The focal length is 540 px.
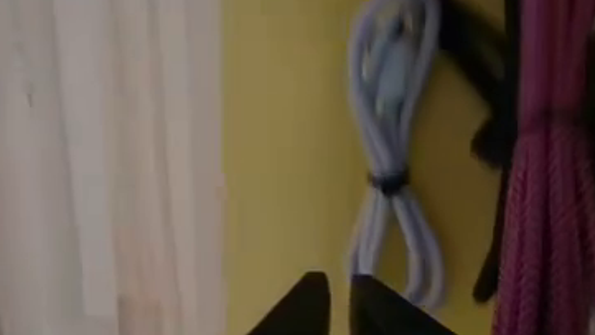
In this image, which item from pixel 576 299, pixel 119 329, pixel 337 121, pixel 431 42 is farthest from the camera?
pixel 119 329

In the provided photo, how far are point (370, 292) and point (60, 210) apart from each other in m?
0.19

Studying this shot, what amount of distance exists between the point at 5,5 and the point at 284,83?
137mm

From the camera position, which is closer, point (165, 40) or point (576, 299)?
point (576, 299)

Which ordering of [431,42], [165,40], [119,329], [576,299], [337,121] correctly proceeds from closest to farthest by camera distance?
[576,299], [431,42], [337,121], [165,40], [119,329]

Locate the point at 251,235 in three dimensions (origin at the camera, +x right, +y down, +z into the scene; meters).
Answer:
(-0.017, 0.025, 0.196)

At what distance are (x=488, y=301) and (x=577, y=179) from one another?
5.5 centimetres

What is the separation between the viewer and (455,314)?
6.50 inches

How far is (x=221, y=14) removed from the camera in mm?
191

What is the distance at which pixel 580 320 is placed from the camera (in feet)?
0.39

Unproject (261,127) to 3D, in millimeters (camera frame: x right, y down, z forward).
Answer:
(-13, -14, 190)

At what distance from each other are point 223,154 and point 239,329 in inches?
2.68

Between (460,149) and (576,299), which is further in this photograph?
(460,149)

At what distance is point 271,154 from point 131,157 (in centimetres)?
6.3

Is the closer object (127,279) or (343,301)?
(343,301)

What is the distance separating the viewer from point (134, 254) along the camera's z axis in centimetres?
22.1

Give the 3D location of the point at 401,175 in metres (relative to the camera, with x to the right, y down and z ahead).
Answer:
(0.031, 0.003, 0.160)

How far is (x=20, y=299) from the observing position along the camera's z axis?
0.26 meters

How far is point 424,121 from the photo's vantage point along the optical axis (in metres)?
0.16

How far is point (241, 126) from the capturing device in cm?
19.3

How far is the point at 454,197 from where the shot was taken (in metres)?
0.16

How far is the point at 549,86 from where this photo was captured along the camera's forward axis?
0.12 meters

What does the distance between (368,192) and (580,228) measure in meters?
0.07
